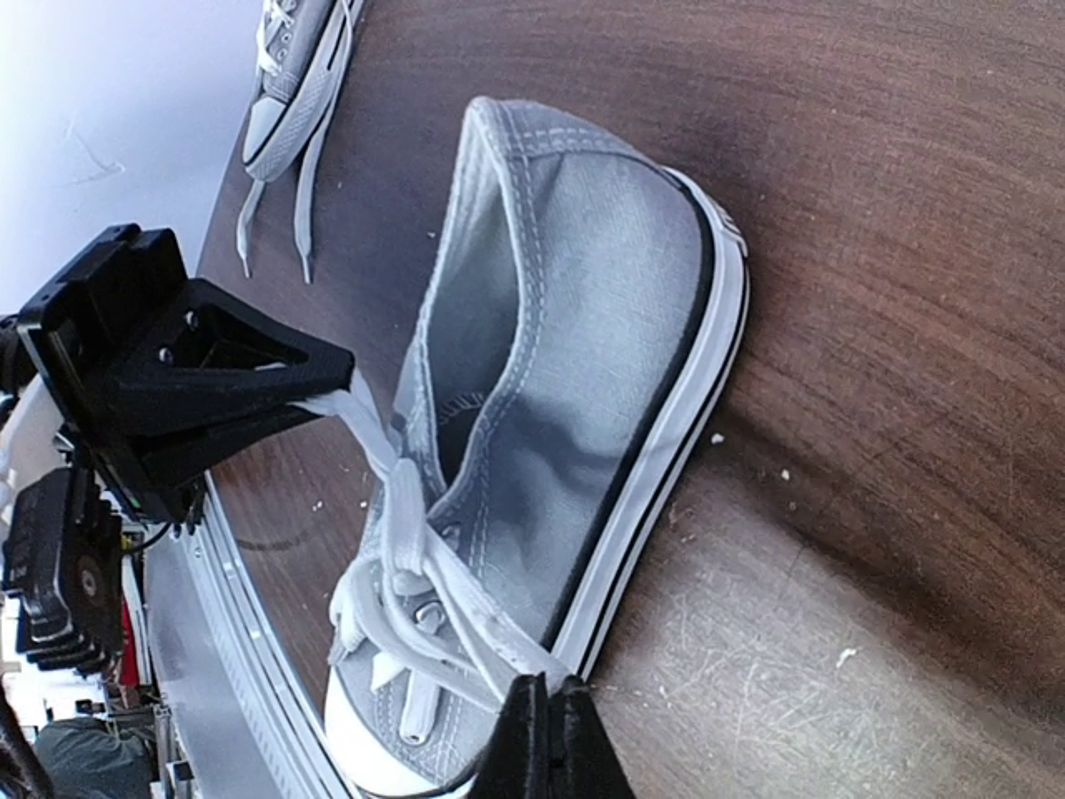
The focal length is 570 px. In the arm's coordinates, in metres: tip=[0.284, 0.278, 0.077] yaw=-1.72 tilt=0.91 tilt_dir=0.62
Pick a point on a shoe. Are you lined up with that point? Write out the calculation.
Shoe: at (571, 353)
Going straight down, the gripper lands at: (714, 627)
Error right in the picture ≈ -0.012 m
Error up in the picture ≈ 0.070 m
Picture right, in the arm's axes = (cos(yaw), sin(yaw)) = (cos(-1.72), sin(-1.72)) = (-0.149, -0.989)
Picture up, in the arm's axes = (-sin(yaw), cos(yaw)) = (0.989, -0.149)
Move = error right × picture right + error up × picture up = -0.012 × (-0.149, -0.989) + 0.070 × (0.989, -0.149) = (0.071, 0.001) m
New position = tip + move = (0.284, 0.278) + (0.071, 0.001) = (0.355, 0.279) m
Length of the move = √(0.071² + 0.001²) = 0.071 m
Lined up (within 0.02 m)? 0.071 ≥ 0.02, so no
